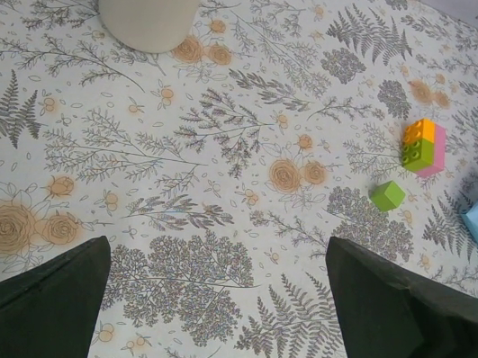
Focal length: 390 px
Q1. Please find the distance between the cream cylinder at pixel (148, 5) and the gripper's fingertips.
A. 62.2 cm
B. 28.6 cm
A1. B

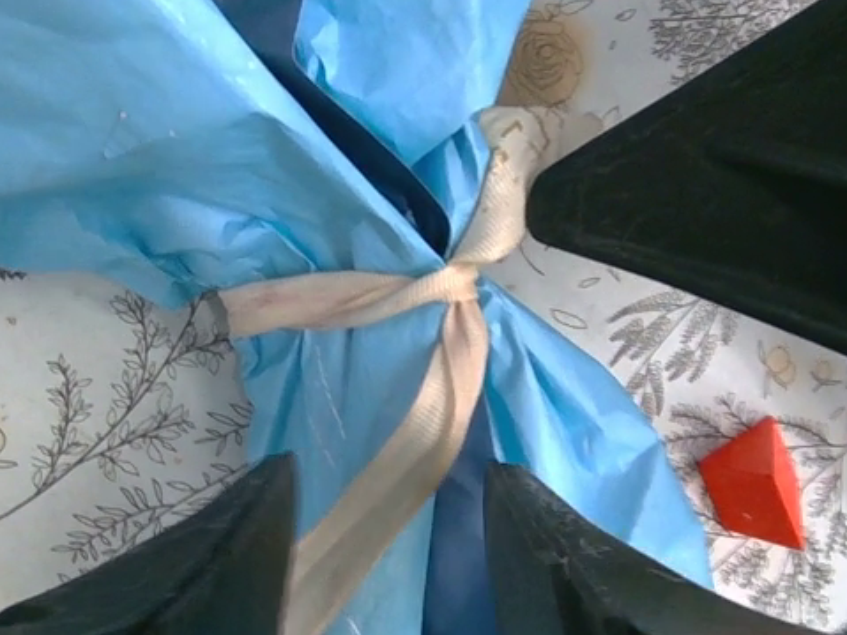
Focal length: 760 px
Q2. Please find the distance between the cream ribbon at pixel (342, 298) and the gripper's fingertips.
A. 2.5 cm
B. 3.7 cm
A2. B

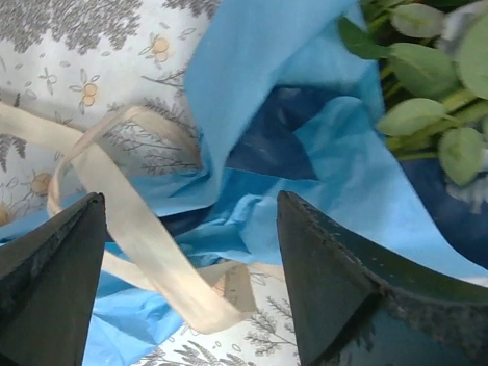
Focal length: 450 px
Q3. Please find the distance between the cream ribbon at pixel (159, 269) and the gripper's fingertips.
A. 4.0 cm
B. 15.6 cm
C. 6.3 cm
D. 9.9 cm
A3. D

